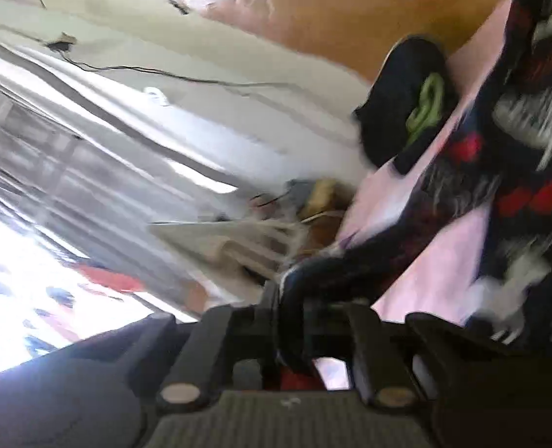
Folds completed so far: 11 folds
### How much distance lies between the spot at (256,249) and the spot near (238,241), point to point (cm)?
Approximately 5 cm.

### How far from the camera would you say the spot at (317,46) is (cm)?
That's 52 cm.

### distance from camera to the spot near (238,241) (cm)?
Looks like 93 cm.

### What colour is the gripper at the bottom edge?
The gripper is black.

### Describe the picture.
A blurry, tilted indoor view shows a dark gripper at the bottom, a patterned cloth over a pink surface, and pale shapes on the left.

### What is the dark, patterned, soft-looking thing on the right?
patterned cloth

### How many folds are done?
11 folds are done.

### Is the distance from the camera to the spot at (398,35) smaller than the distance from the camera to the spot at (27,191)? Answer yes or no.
Yes.

